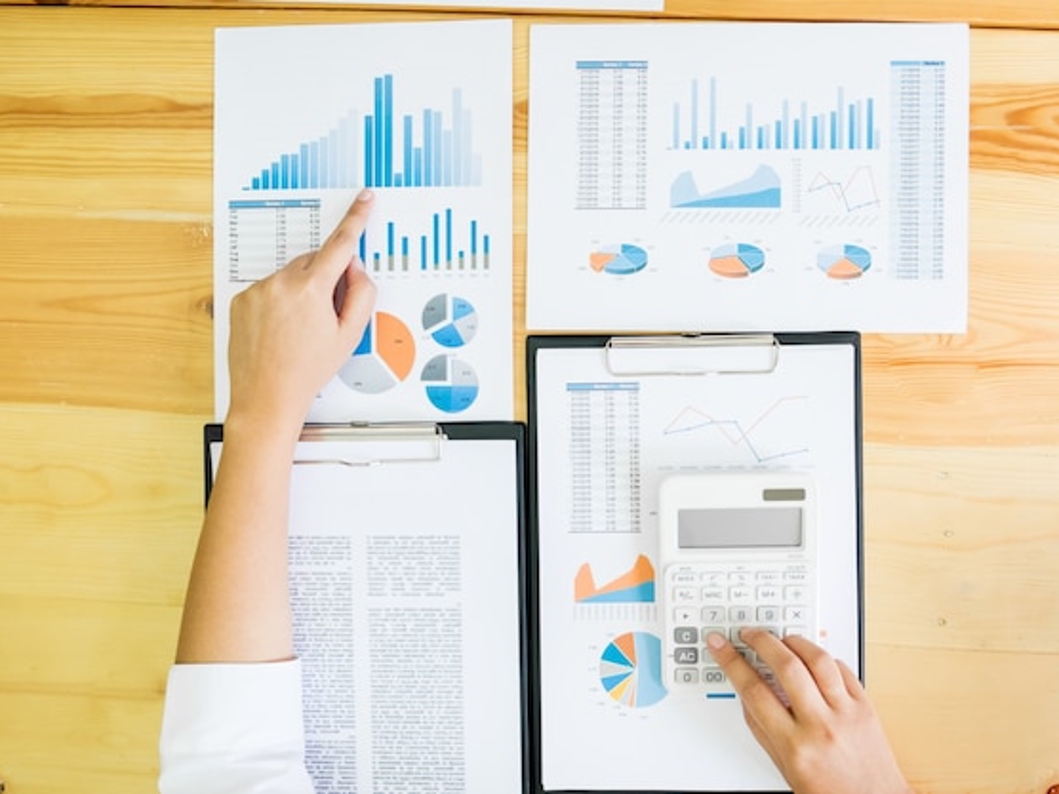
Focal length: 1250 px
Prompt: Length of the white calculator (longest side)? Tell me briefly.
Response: Best guess, 6.0 in.

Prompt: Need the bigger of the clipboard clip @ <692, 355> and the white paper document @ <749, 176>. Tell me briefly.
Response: The white paper document, I'd say.

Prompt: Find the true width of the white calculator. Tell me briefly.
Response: Maybe 4.2 in.

